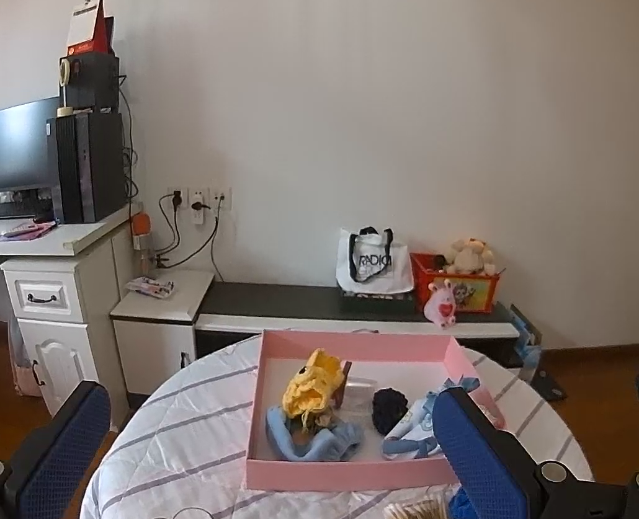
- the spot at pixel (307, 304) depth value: 148 centimetres
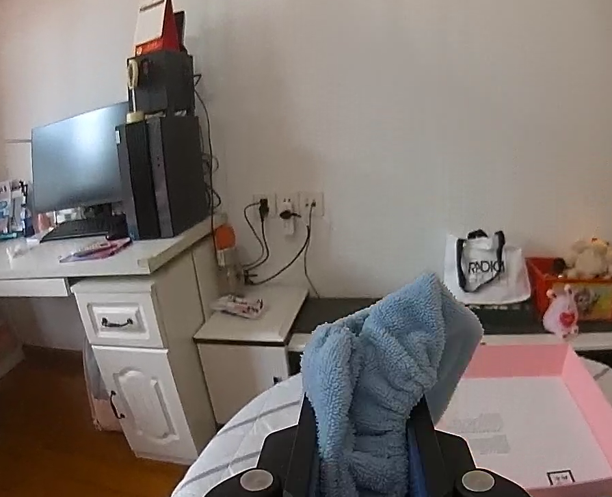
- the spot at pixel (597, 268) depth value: 131 centimetres
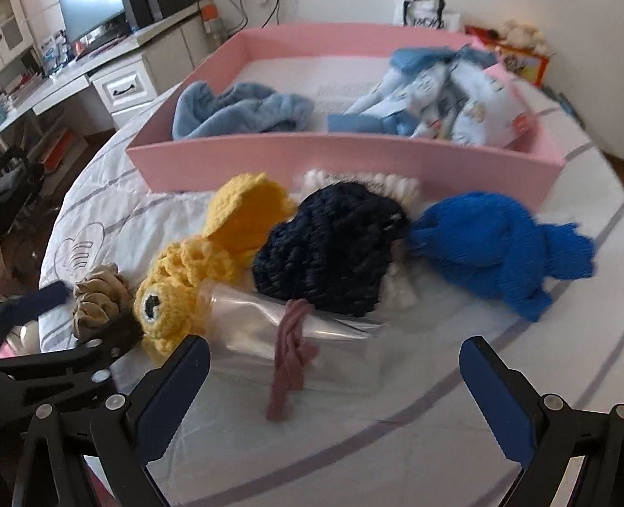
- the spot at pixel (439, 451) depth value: 10 centimetres
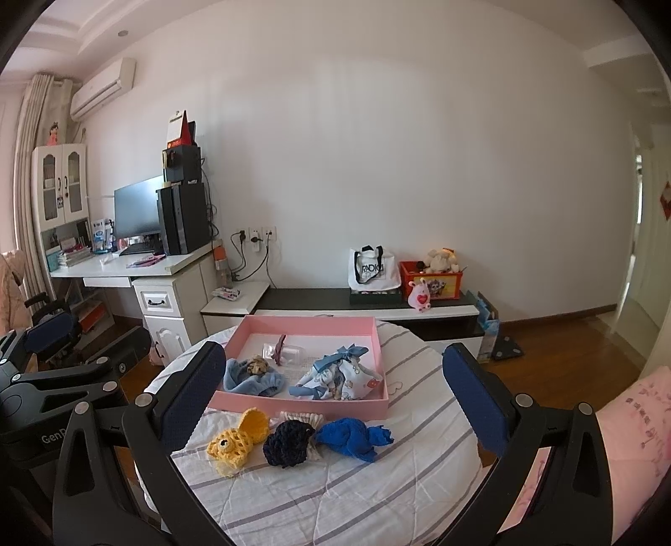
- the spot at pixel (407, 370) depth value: 44 centimetres
